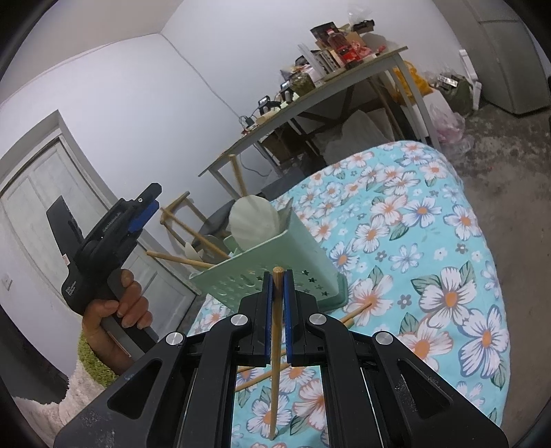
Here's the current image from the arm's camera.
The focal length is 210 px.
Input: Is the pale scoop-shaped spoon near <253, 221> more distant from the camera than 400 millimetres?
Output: nope
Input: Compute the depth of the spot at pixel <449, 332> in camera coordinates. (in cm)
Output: It's 14 centimetres away.
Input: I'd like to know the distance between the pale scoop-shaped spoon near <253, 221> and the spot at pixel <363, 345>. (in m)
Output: About 0.18 metres, straight-line.
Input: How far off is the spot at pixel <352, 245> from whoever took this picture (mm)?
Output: Its depth is about 329 millimetres.
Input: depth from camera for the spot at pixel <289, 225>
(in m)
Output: It's 0.22 metres away.
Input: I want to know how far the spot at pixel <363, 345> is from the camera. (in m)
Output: The spot at pixel <363, 345> sits about 0.07 metres away.
